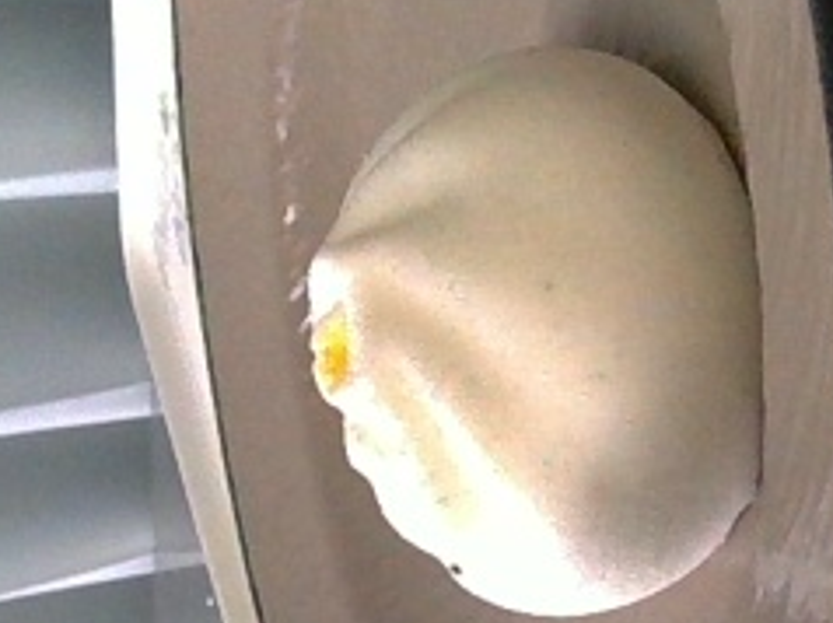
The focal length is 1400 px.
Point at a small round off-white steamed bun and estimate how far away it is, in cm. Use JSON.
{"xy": [530, 278], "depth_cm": 12.5}
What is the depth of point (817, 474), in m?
0.095
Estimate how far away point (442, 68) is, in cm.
21.2
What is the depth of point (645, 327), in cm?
12.4
